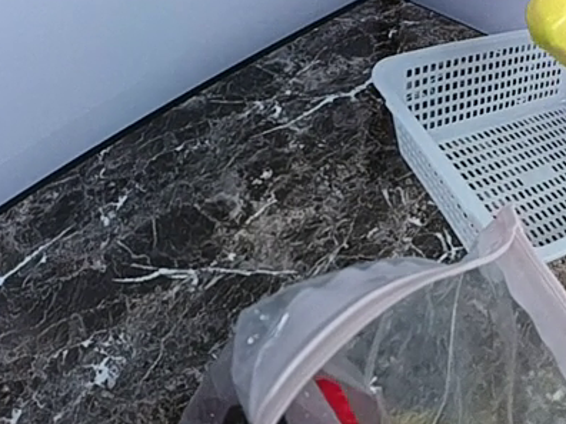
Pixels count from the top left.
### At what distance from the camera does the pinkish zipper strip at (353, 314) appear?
7.1 cm

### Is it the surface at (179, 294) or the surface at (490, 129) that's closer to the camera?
The surface at (179, 294)

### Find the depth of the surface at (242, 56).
68.4 cm

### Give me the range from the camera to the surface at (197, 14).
58.6 cm

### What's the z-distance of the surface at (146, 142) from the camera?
56.2 cm

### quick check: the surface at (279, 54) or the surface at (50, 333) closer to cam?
The surface at (50, 333)

